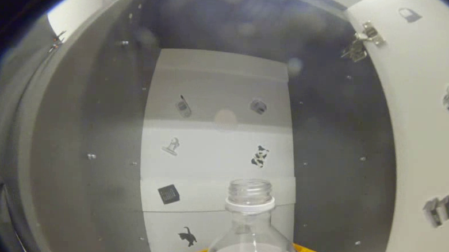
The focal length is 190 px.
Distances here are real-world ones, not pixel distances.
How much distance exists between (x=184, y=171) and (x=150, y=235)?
7.41 inches

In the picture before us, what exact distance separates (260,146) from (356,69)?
0.297 metres

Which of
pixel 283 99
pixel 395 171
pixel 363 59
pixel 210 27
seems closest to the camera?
pixel 395 171

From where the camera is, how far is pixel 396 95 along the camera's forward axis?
0.167m

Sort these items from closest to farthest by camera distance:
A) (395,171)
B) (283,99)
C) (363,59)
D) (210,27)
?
(395,171)
(363,59)
(210,27)
(283,99)

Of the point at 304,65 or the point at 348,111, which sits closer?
the point at 348,111

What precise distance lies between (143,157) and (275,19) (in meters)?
0.431

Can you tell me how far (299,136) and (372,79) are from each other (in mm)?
252

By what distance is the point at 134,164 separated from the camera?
332 millimetres

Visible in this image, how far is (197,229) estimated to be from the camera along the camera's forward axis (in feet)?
1.126

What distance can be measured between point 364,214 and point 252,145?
0.302 m

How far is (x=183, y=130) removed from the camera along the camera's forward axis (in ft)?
1.358

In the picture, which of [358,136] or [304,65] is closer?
[358,136]

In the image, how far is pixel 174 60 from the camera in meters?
0.466

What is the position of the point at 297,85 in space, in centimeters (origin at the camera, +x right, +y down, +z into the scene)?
(19.1, -13.0, 46.1)

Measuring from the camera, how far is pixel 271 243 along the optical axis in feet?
0.281

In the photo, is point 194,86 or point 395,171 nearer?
point 395,171

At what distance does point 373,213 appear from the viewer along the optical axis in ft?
0.590

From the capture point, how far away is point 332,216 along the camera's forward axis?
26.8 centimetres

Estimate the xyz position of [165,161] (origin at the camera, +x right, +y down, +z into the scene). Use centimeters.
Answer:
(-13.0, 8.5, 38.2)

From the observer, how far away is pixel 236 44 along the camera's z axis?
0.441 meters

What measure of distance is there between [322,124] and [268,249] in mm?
336

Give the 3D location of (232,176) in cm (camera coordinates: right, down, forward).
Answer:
(1.5, 12.9, 40.0)
